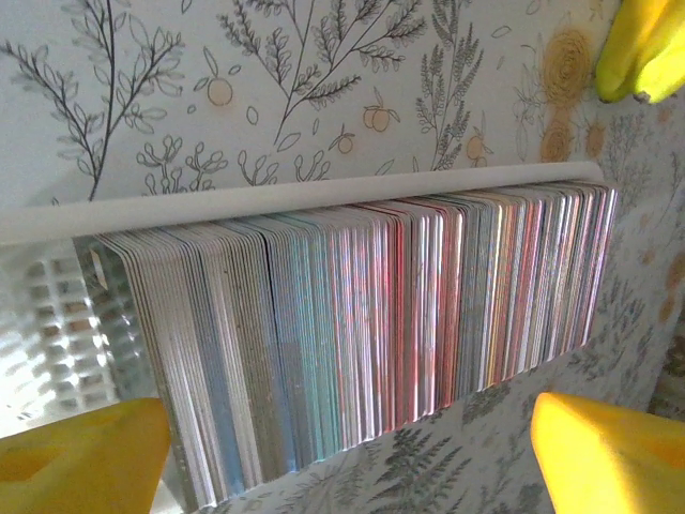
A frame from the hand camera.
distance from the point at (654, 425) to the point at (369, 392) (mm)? 88 mm
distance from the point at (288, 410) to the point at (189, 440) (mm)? 29 mm
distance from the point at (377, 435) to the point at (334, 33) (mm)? 153 mm
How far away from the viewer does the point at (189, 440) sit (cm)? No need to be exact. 12 cm
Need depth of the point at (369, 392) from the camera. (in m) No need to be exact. 0.15 m
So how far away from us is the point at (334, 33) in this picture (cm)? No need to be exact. 16 cm
